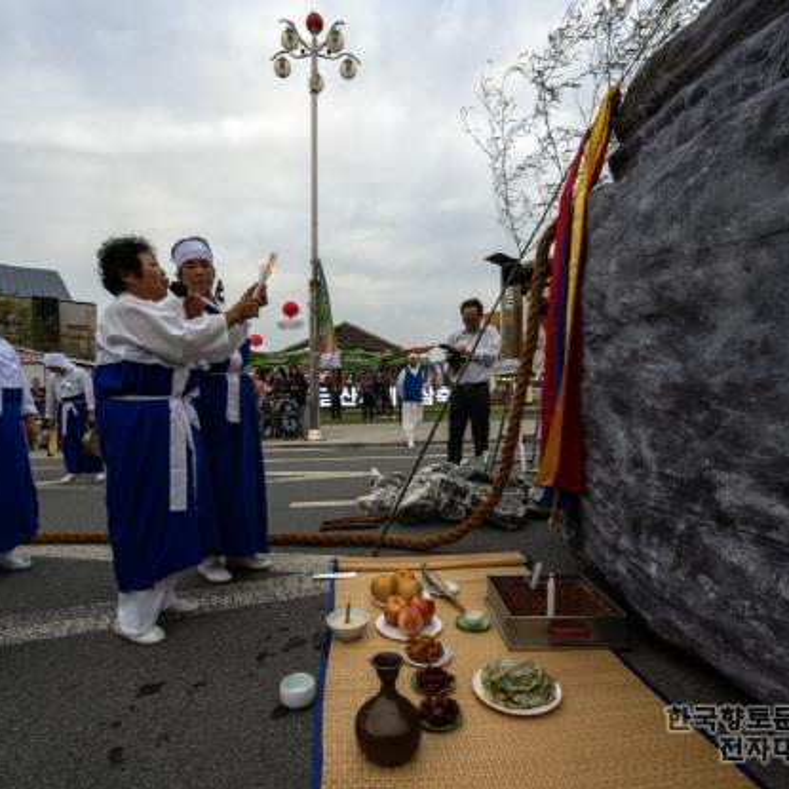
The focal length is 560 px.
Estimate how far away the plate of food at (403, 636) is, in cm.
256.4
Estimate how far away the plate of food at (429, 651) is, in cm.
225.0
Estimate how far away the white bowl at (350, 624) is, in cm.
249.8
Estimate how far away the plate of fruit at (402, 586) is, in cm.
285.2
